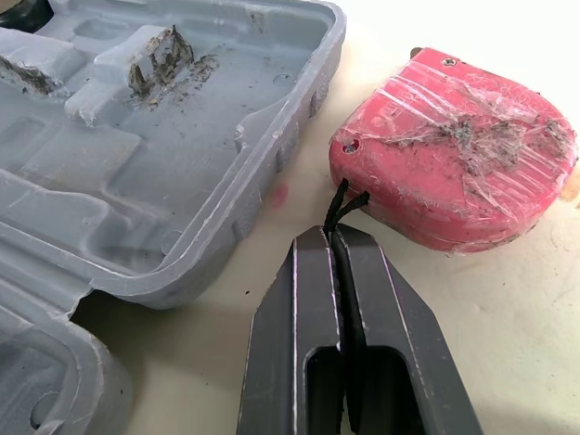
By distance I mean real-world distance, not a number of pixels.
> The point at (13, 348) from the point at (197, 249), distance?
0.053 metres
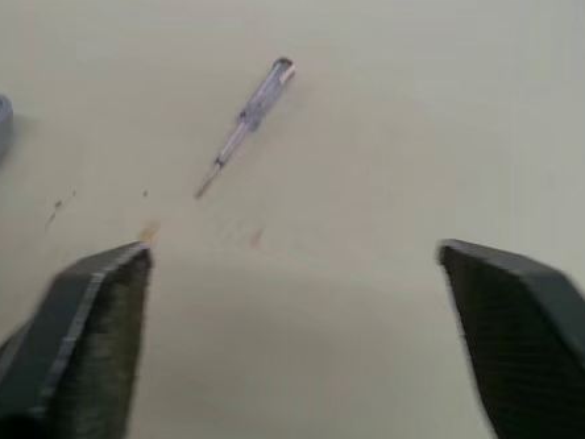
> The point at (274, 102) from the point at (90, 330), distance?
0.247 metres
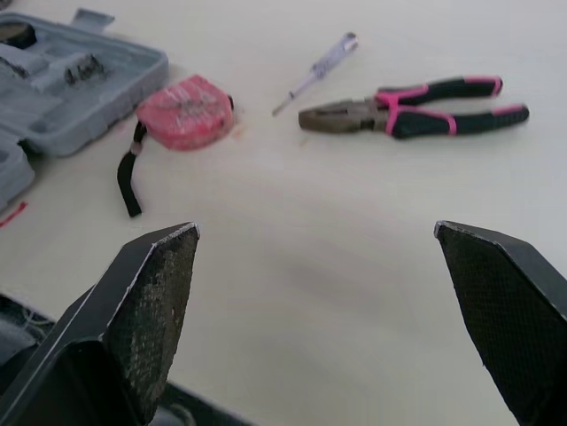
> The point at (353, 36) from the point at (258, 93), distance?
0.125 metres
